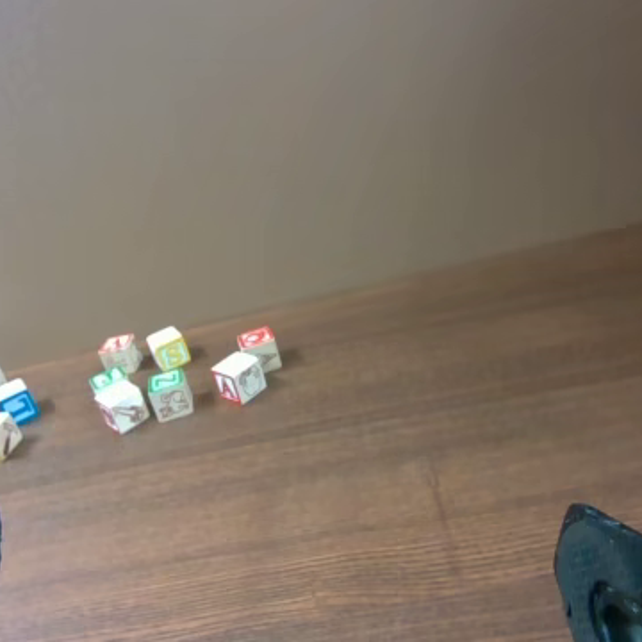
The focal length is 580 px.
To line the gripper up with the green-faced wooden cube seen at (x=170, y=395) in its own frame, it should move 9 centimetres to the left and 18 centimetres down.
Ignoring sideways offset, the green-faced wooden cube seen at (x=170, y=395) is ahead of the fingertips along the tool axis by 33 centimetres.
